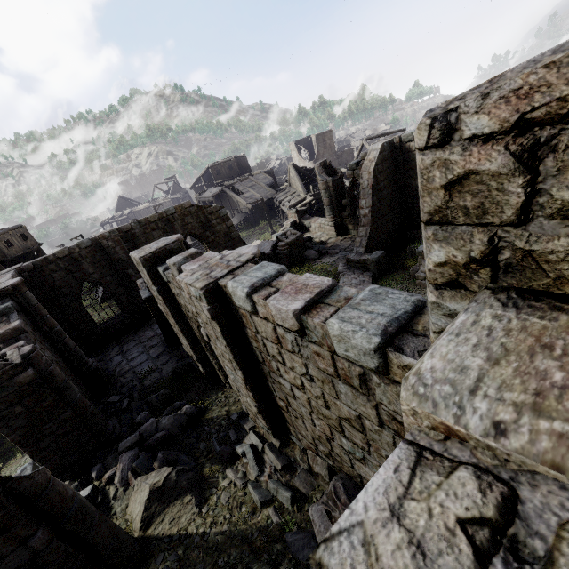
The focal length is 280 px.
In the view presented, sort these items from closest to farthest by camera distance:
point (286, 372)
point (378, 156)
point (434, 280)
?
1. point (434, 280)
2. point (286, 372)
3. point (378, 156)

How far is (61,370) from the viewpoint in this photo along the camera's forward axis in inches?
433

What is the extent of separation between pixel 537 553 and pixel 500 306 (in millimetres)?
781

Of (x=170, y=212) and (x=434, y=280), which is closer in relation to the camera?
(x=434, y=280)

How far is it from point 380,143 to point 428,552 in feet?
56.5

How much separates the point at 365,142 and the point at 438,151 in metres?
37.2

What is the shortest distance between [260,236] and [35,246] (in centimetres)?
2989

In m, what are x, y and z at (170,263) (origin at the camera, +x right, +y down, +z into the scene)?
(-2.85, -0.52, 7.11)

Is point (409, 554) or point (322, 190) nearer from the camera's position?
point (409, 554)

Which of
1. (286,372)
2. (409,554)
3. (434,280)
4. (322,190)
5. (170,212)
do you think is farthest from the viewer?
(322,190)

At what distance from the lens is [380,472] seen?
834 millimetres

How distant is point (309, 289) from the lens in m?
3.75

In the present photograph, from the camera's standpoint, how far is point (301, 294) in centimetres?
368

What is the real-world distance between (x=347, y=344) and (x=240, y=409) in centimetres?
740

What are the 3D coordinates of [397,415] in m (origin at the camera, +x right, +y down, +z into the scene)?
(1.20, 1.38, 3.00)

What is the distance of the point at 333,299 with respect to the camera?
354 cm

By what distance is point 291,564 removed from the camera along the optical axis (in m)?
4.88

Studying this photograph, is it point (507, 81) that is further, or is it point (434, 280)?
point (434, 280)

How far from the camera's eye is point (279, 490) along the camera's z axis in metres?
6.00

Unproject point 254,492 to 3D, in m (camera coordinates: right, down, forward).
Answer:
(-0.65, 4.53, 6.18)

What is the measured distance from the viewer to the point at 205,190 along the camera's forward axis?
44531 millimetres

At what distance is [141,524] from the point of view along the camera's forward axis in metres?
6.25

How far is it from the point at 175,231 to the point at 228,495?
53.2 ft
